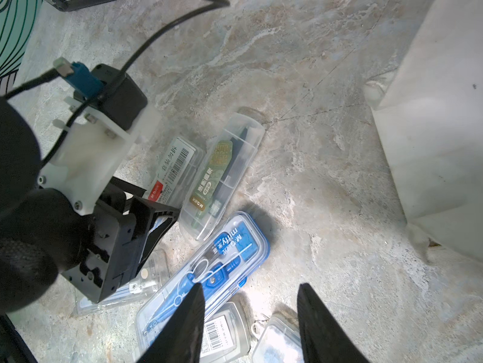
- Would the hand remain short of the blue case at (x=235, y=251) following a 4 cm forward move along its axis?
- yes
- Say whether the blue case is left of the gripper.
- yes
- My fingers need to get to the barcode label at (x=216, y=339). Left or right, up or down, forward or back, by how much each?
- 2.8 cm to the left, 11.9 cm down, 4.3 cm forward
